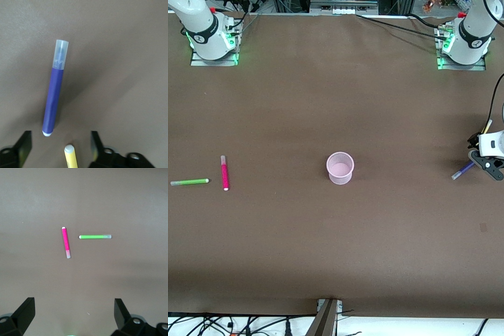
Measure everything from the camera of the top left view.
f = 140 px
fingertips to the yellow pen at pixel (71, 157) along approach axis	4.2cm
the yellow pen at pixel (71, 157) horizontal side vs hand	right
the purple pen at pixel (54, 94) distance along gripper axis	1.7cm
